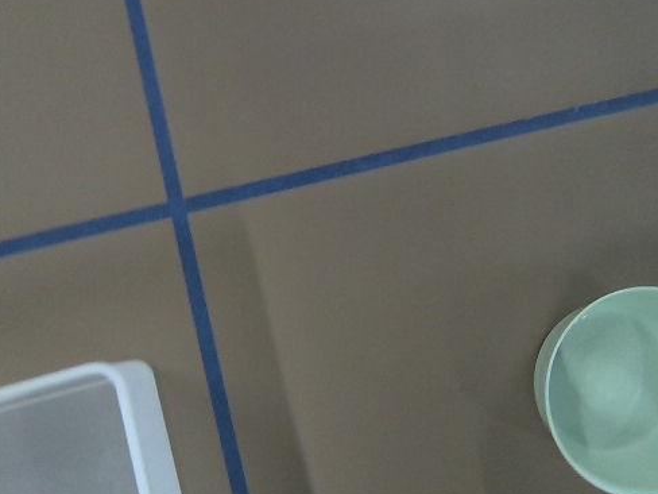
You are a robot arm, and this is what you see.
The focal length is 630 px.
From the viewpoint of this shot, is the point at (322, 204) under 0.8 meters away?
Yes.
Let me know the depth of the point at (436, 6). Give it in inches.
16.3 inches.
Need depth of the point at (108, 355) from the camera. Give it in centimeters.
38.3 centimeters.
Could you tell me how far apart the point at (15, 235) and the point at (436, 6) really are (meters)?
0.306 meters.
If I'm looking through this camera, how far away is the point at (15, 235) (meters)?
0.384 meters.
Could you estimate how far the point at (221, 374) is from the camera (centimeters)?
38.7 centimeters.
